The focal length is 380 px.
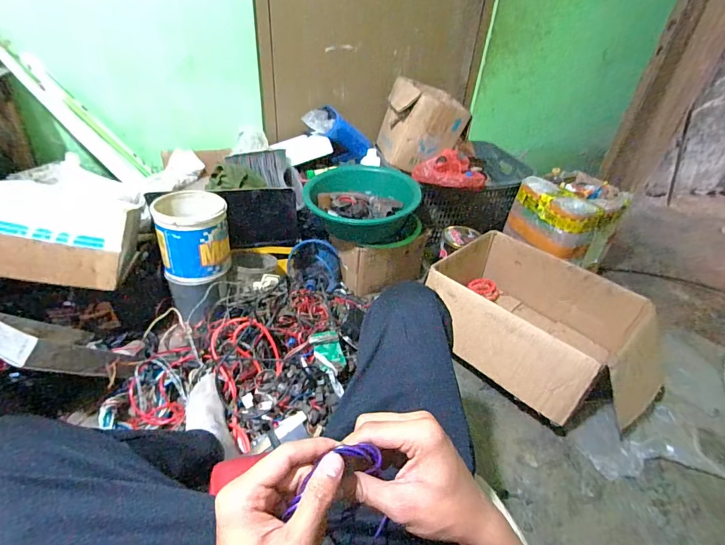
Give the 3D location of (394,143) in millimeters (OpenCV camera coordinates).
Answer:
(111, -448, 1324)

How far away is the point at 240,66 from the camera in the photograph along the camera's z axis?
4.077 feet

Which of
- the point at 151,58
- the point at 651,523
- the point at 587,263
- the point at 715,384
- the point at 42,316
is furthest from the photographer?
the point at 587,263

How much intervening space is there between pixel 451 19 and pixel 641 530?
1.60 metres

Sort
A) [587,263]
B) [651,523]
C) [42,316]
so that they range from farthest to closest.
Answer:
1. [587,263]
2. [42,316]
3. [651,523]

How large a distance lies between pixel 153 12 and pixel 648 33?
168.1 centimetres

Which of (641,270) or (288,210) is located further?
(641,270)

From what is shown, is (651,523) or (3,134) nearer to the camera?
(651,523)

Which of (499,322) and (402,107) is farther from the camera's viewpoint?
(402,107)

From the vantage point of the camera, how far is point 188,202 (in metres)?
1.01

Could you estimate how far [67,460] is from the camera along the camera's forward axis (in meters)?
0.43

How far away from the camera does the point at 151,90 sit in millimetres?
1232

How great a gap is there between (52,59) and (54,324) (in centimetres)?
77.2

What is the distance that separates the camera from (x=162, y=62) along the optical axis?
3.947 ft

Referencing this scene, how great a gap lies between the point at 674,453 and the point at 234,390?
1016 millimetres

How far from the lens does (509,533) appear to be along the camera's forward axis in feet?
0.95

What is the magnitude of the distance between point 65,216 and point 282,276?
594 millimetres

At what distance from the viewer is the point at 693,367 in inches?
42.95

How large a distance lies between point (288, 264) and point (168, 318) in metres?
0.39

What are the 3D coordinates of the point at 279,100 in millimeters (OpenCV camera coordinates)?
(-296, -610, 1356)

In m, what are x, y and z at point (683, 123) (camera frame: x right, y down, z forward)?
(1.732, -0.805, 2.056)

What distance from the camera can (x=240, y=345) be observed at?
3.065 ft

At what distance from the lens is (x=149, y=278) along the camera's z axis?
1084 millimetres
